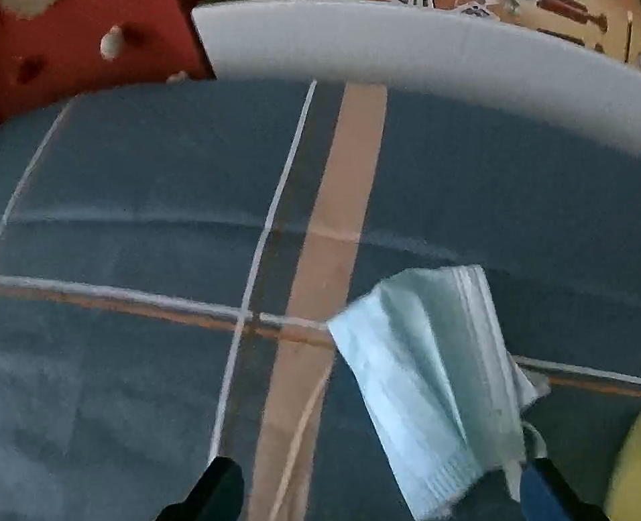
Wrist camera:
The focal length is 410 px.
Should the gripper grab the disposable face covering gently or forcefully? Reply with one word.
Gently

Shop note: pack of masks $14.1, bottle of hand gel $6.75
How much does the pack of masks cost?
$14.1

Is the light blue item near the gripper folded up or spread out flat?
It looks folded up.

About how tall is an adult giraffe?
An adult giraffe usually stands about 4.3 to 5.5 metres tall.

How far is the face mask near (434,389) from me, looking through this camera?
~0.136 m

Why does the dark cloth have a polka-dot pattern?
The dark cloth doesn't have polka dots; it has crossing stripes and lines.

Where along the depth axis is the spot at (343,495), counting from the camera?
~0.153 m

